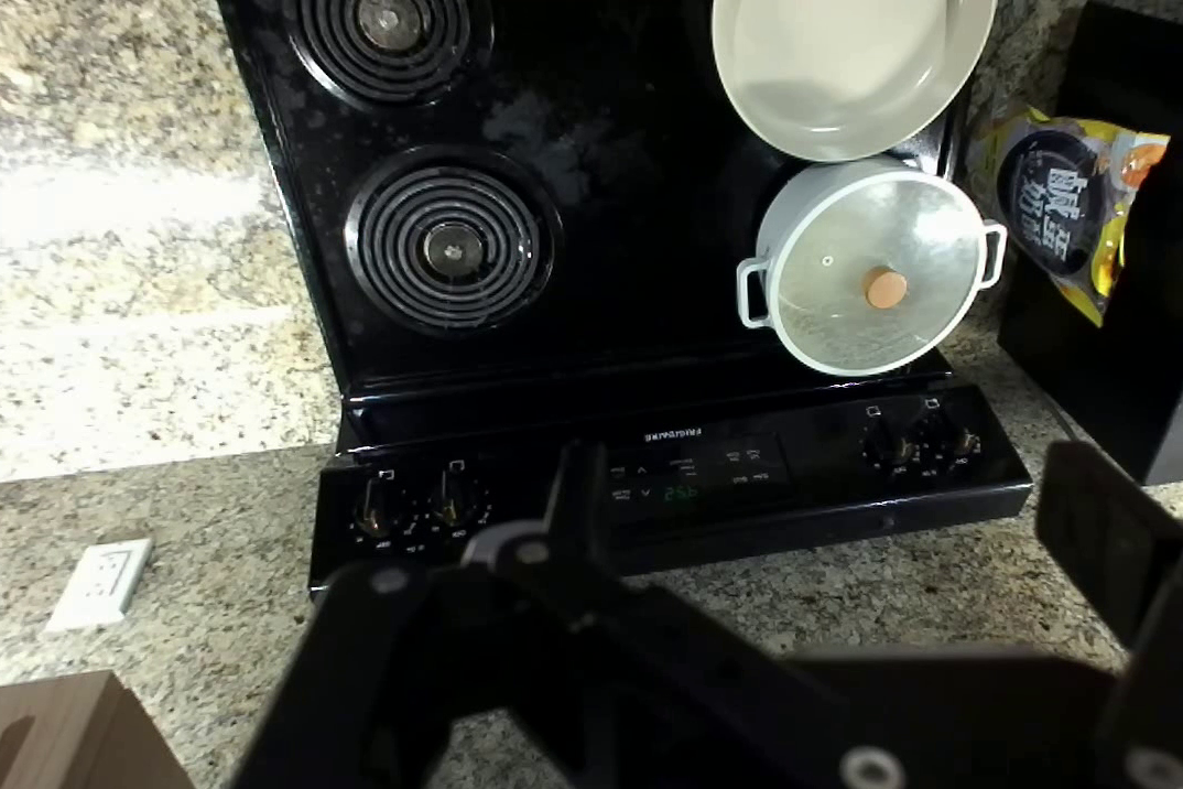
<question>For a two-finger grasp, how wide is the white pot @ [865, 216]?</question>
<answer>24 cm.</answer>
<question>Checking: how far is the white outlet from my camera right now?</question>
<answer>86 cm.</answer>
